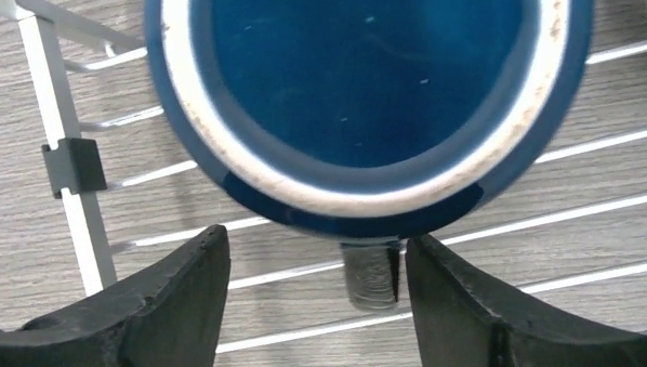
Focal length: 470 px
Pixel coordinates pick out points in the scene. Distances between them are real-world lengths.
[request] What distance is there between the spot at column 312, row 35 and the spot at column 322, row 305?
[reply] The estimated distance from the spot at column 322, row 305 to the spot at column 312, row 35 is 0.154 metres.
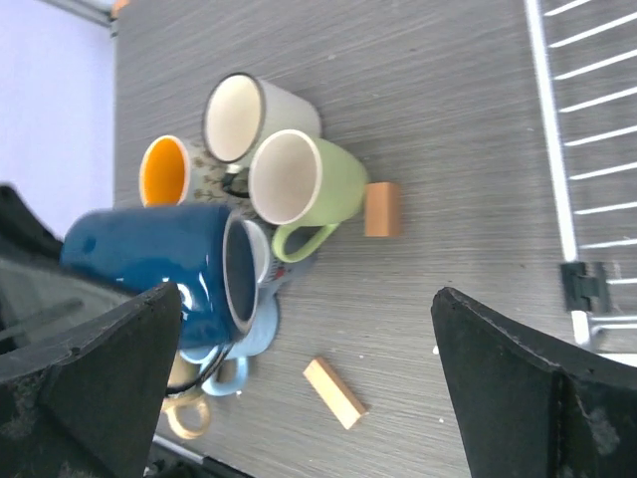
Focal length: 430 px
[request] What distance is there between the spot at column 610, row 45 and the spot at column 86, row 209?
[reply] The estimated distance from the spot at column 86, row 209 to the spot at column 610, row 45 is 0.801 metres.
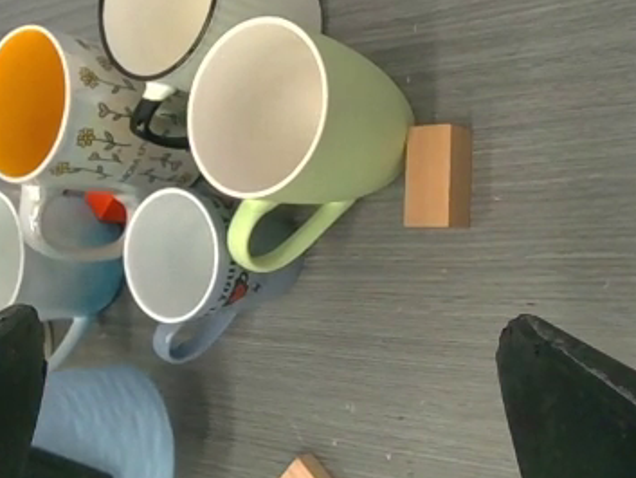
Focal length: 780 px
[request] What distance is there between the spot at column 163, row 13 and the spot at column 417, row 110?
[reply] The estimated distance from the spot at column 417, row 110 to the spot at column 163, row 13 is 0.147 metres.
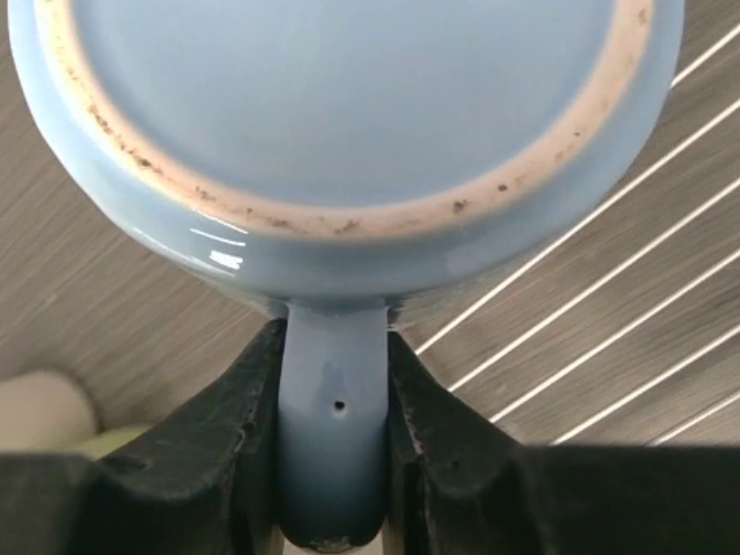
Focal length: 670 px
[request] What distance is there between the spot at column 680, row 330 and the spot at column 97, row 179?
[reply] The estimated distance from the spot at column 97, row 179 to the spot at column 680, row 330 is 0.306 metres.
